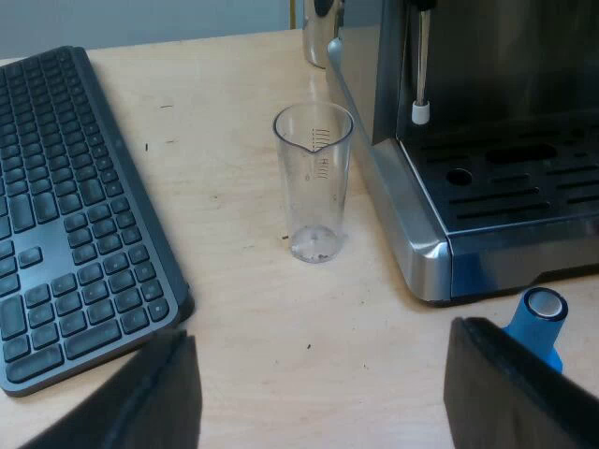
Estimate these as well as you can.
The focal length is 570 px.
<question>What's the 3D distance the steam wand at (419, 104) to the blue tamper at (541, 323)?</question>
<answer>18.4 cm</answer>
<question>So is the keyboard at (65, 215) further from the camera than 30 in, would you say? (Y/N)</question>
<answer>N</answer>
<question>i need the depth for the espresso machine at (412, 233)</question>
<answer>38.3 cm</answer>
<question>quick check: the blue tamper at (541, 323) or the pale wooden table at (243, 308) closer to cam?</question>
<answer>the blue tamper</answer>
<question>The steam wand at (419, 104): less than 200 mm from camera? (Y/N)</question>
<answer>N</answer>
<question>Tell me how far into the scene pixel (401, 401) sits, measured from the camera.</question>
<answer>35.6 cm</answer>
